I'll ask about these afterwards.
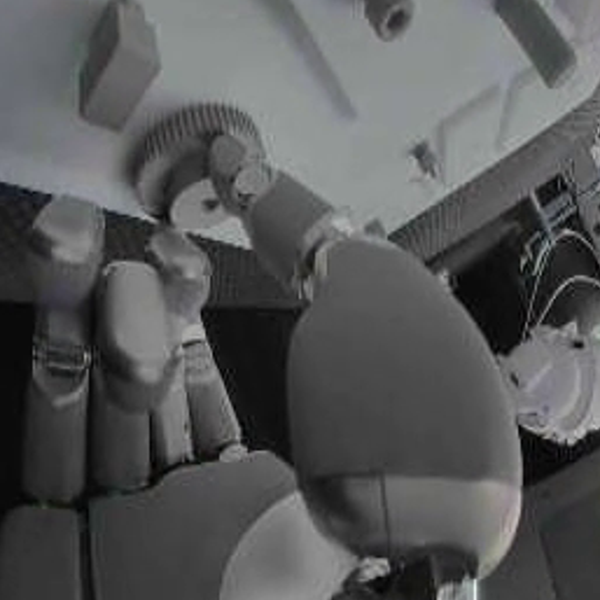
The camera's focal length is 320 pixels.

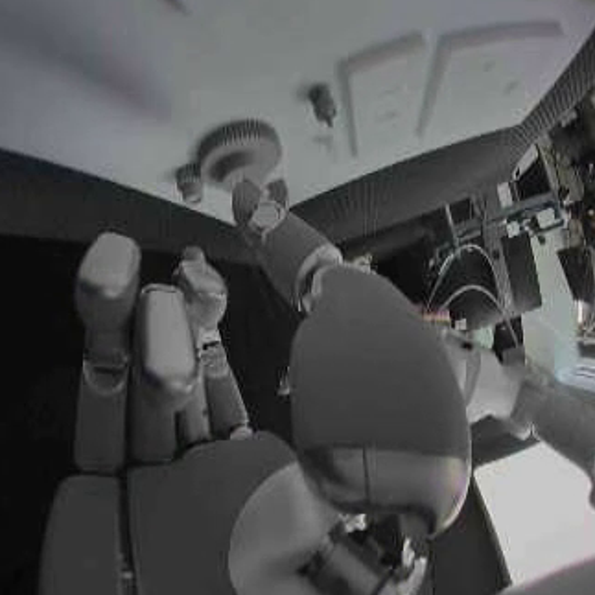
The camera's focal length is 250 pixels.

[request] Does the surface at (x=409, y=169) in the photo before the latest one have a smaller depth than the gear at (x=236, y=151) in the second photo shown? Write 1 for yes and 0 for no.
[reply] 0
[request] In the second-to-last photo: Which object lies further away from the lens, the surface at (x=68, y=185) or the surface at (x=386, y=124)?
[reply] surface at (x=386, y=124)
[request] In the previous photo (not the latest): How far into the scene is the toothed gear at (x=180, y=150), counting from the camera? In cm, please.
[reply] 11.0
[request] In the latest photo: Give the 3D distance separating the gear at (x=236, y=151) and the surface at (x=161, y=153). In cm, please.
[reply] 5.2
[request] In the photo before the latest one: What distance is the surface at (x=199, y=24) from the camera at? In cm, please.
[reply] 8.0
